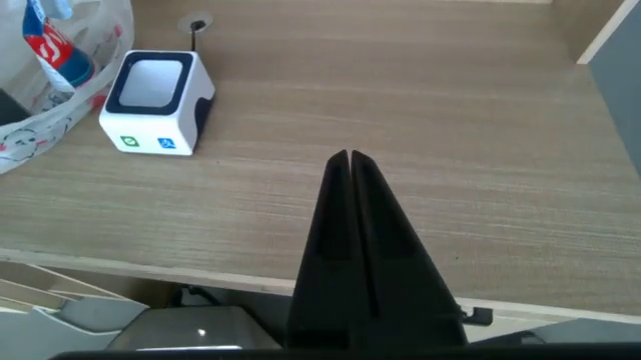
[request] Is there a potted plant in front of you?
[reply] No, I don't see a potted plant.
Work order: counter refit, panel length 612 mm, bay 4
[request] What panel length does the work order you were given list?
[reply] 612 mm
[request] Distance of the surface at column 343, row 22 from camera < 50 inches?
[reply] Yes.
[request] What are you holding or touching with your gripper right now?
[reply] I'm not holding or touching anything.
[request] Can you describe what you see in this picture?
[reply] A black gripper points over a wood-grain surface, with a small white and dark blue device and a plastic bag of items toward the upper left.
